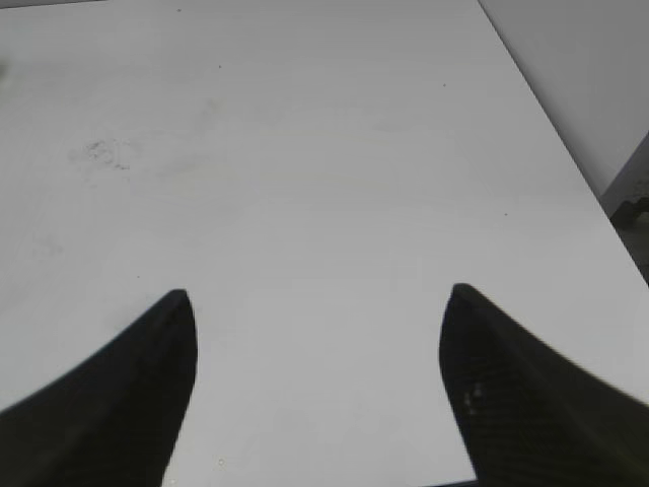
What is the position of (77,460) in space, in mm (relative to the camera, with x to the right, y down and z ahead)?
(-30, 29, 61)

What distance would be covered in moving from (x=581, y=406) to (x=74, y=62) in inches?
23.19

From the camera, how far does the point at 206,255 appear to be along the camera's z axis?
0.393 m

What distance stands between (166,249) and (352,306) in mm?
154

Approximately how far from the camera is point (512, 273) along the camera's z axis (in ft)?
1.267

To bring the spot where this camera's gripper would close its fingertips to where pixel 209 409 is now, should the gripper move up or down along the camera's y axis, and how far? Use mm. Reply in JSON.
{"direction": "down", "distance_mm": 94}

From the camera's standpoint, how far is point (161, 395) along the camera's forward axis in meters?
0.095

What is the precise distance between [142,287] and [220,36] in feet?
1.063

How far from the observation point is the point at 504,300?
14.64 inches

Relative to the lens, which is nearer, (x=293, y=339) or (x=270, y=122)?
(x=293, y=339)

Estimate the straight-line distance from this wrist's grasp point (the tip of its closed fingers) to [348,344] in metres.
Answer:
0.237

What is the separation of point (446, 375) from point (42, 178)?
43.0 centimetres

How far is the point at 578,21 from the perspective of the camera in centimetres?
47.7

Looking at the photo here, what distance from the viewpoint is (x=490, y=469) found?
97mm

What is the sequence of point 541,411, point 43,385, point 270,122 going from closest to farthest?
point 541,411
point 43,385
point 270,122

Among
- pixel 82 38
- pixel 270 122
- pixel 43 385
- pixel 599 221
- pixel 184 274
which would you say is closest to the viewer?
pixel 43 385

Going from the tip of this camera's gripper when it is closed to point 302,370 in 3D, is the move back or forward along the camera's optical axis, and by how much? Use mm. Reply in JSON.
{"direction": "forward", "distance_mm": 217}

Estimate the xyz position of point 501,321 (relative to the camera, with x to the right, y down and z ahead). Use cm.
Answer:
(3.6, 2.0, 10.2)

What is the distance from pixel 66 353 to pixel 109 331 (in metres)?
0.030

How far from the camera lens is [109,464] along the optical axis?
0.071 m

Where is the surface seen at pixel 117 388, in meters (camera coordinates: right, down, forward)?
(-0.032, 0.025, 0.076)

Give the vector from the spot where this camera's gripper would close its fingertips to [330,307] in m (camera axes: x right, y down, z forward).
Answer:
(0.004, 0.036, 0.246)

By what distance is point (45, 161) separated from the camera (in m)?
0.450

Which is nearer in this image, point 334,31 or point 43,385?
point 43,385

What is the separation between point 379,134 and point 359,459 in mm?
287

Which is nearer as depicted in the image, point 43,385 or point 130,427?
point 130,427

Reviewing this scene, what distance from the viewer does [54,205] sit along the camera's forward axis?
1.379 ft
